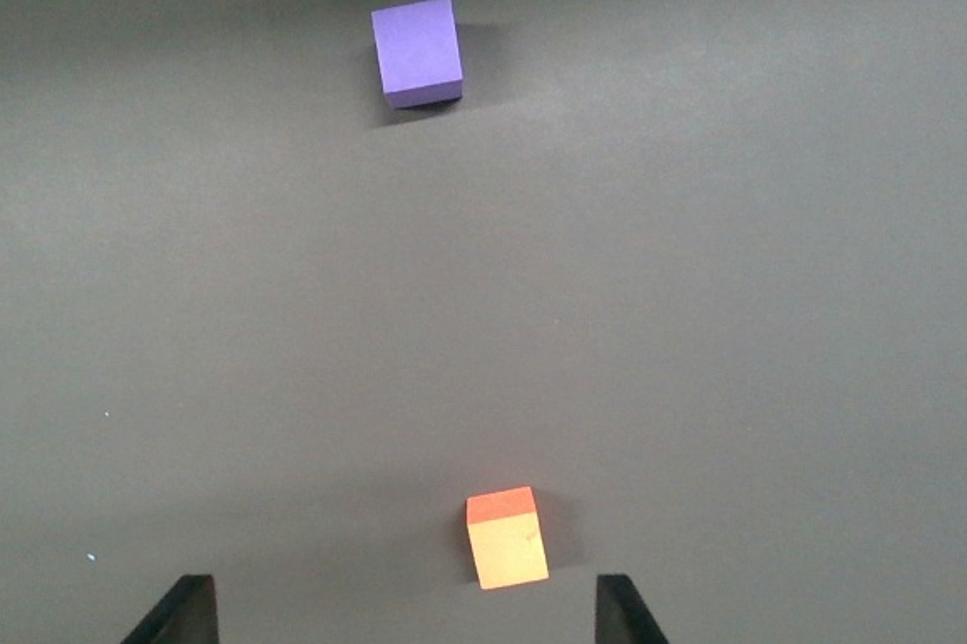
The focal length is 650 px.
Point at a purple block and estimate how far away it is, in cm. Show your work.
Location: (419, 56)
Endpoints: (378, 60), (457, 47)
Size in the image = sqrt((457 - 378)**2 + (60 - 47)**2) = 80 px
Real size ~ 6.1 cm
Distance = focal length * real size / size in the image = 650 * 6.1 / 80 = 49.6 cm
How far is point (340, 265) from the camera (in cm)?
57.9
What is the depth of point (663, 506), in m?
0.61
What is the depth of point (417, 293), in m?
0.58
